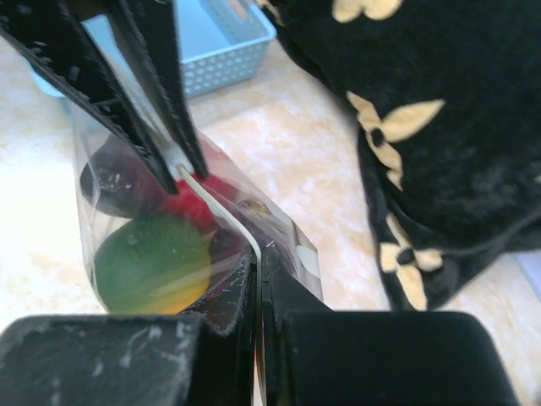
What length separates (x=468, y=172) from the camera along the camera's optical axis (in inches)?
14.86

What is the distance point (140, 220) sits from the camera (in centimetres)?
19.1

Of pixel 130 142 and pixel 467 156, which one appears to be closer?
pixel 130 142

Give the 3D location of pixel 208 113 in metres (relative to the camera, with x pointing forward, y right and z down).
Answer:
(0.469, -0.088, -0.130)

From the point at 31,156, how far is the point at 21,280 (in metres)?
0.142

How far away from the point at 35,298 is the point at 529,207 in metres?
0.533

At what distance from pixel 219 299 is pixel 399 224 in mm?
426

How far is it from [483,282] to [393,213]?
0.591ft

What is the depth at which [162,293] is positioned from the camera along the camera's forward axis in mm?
187

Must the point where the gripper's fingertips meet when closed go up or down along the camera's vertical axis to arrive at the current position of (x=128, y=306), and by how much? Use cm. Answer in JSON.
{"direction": "down", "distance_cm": 3.7}

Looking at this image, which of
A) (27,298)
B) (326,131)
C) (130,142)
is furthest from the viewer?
(326,131)

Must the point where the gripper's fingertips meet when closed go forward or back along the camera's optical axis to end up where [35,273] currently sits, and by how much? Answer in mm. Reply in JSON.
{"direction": "forward", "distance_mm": 181}

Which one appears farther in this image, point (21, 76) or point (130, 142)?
point (21, 76)

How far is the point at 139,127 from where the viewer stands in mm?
116

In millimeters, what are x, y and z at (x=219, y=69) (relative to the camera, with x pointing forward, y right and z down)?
(444, -69, -183)

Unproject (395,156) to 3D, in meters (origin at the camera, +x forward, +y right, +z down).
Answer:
(0.432, 0.163, -0.064)

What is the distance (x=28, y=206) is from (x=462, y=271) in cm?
54.4

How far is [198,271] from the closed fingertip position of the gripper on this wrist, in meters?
0.055

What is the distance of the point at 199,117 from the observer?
462mm

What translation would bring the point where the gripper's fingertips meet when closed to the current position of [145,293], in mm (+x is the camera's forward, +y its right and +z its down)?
(38, -67, 29)

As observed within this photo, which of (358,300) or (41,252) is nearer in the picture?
(41,252)

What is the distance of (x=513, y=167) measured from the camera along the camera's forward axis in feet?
1.167

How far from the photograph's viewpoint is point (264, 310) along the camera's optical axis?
0.256 ft

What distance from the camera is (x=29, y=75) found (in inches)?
16.27

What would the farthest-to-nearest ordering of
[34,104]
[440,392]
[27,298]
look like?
[34,104], [27,298], [440,392]

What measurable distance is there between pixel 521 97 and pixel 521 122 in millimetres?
25

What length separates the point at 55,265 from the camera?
0.338m
